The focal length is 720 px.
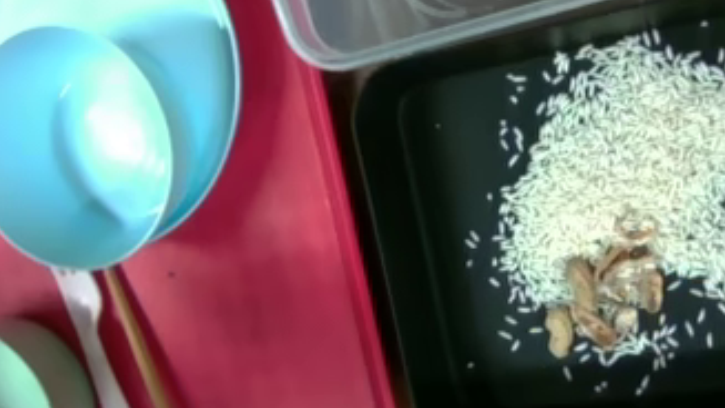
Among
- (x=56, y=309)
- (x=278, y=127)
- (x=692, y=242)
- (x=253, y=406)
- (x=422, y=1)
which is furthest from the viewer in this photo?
(x=56, y=309)

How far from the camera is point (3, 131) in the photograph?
0.382m

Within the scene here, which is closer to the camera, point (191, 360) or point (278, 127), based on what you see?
point (278, 127)

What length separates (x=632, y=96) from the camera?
0.311 m

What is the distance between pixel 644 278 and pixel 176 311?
24.8 cm

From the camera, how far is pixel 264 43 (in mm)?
363

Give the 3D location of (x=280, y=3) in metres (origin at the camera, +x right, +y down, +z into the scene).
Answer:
(-0.027, -0.068, 0.245)

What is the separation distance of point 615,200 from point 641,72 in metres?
0.058

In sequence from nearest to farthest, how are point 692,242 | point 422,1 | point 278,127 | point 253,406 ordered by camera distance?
point 692,242 → point 422,1 → point 278,127 → point 253,406

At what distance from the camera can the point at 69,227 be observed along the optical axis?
39.4 centimetres

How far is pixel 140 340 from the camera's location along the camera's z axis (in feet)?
1.348

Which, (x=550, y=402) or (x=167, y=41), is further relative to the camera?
(x=167, y=41)

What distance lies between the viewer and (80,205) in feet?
1.325

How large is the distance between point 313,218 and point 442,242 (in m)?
0.068

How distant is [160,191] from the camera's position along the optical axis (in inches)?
15.39

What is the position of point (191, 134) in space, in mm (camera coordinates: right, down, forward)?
(-85, -35, 366)

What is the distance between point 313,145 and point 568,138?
0.125m

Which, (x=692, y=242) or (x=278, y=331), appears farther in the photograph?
(x=278, y=331)

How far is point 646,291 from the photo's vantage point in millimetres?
322

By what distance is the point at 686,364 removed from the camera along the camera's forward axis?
324mm

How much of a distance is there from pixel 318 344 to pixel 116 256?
0.113 m

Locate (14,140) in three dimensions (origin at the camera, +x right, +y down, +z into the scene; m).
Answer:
(-0.182, -0.033, 0.388)

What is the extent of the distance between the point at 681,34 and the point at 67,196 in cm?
32.3
